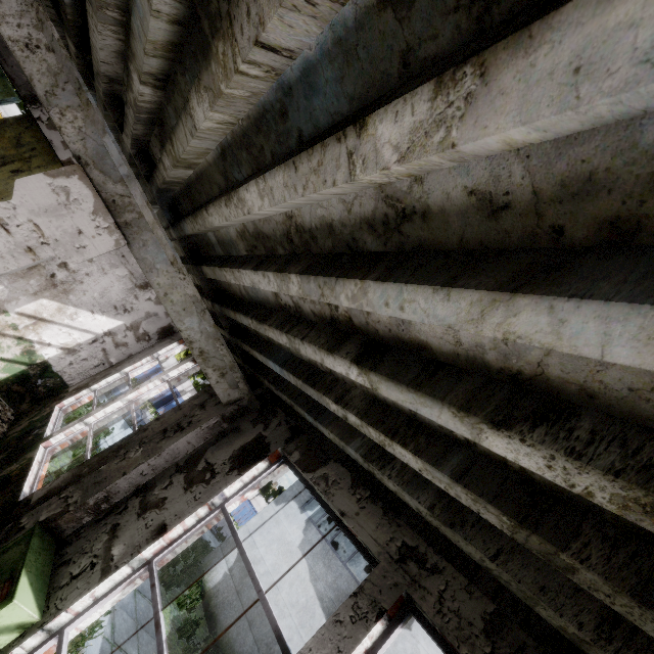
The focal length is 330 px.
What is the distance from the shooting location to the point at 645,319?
2.11 feet

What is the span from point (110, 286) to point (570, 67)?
402 inches

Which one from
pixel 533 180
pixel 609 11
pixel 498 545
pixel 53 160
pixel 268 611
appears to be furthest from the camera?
pixel 53 160

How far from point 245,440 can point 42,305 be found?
24.2ft

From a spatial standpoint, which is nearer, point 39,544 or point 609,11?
point 609,11

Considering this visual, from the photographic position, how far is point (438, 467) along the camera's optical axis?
5.46 feet

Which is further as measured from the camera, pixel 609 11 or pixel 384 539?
pixel 384 539

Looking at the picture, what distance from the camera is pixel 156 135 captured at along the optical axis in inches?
127

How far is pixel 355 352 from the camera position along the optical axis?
1877mm

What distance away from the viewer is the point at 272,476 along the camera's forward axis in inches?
149

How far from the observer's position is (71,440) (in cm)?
632

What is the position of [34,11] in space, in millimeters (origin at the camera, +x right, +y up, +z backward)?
(-2546, 2742, -2844)

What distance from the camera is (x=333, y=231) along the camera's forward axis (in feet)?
5.36

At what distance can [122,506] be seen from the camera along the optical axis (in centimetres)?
381

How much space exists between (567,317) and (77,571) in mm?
4568

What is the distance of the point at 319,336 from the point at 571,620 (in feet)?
5.96

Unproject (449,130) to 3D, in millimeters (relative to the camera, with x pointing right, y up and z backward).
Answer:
(285, 459, -762)

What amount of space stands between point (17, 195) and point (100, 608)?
3880mm

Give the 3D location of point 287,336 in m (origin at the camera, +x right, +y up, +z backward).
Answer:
(-0.31, -0.08, -2.54)

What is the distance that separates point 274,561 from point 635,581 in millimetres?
15091

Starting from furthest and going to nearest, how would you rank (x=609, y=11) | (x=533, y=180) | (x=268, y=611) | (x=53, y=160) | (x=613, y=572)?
(x=53, y=160), (x=268, y=611), (x=613, y=572), (x=533, y=180), (x=609, y=11)

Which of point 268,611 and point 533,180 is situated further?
point 268,611

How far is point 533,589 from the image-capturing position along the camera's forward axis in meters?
1.53
